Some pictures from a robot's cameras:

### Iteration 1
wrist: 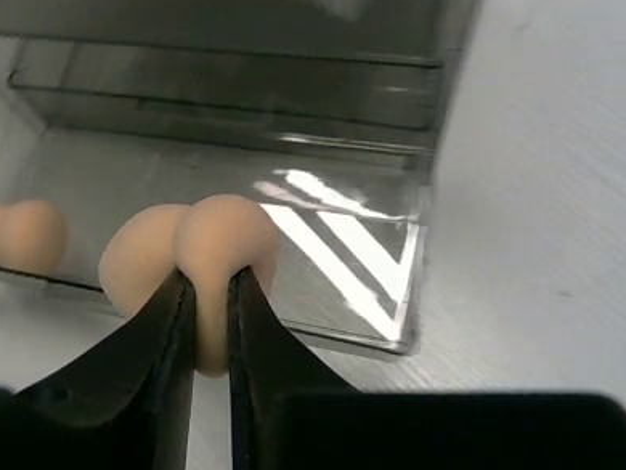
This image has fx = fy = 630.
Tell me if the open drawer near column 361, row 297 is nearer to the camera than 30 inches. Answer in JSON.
{"answer": true}
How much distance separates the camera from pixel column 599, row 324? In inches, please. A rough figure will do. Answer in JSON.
{"answer_in": 13}

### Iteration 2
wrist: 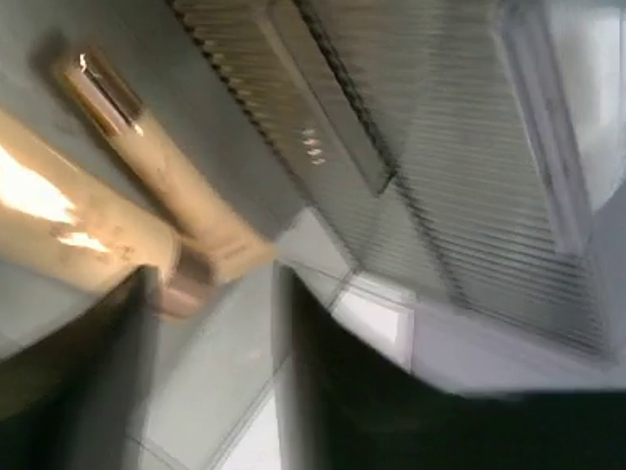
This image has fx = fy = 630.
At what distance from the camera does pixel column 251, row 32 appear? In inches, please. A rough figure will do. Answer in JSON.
{"answer_in": 6}
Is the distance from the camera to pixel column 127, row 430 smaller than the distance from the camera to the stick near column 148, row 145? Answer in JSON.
{"answer": true}
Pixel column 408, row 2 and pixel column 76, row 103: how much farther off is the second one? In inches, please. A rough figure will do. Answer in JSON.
{"answer_in": 4}
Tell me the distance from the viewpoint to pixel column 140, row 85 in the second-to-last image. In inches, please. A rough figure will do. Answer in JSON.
{"answer_in": 13}
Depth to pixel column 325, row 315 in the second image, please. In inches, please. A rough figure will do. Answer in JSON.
{"answer_in": 4}
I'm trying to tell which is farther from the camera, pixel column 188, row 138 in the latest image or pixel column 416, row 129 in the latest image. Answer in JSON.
{"answer": "pixel column 188, row 138 in the latest image"}
